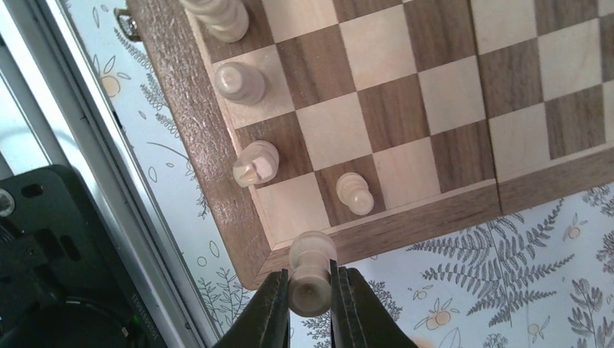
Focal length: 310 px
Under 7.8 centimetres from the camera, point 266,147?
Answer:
no
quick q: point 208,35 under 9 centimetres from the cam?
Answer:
no
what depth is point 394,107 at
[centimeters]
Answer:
I'd estimate 14.8 centimetres.
